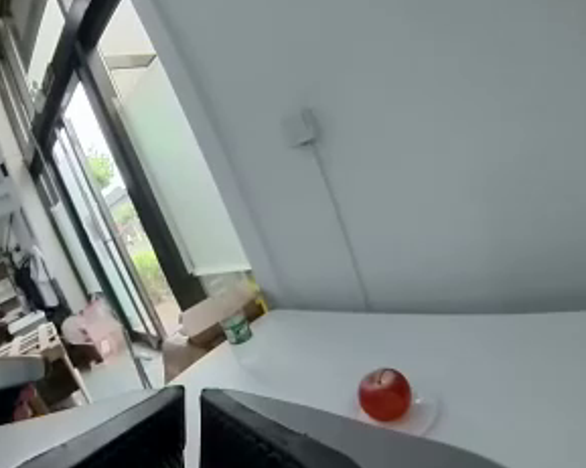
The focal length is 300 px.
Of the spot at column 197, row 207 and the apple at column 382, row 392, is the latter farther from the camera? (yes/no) no
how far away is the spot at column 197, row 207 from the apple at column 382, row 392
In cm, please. Close to 136.1 centimeters.
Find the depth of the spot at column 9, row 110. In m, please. 2.734 meters from the camera.
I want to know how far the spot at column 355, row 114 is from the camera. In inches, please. It's about 28.6 inches away.
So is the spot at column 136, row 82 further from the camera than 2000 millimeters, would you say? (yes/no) no
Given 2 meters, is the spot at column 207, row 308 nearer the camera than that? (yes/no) yes
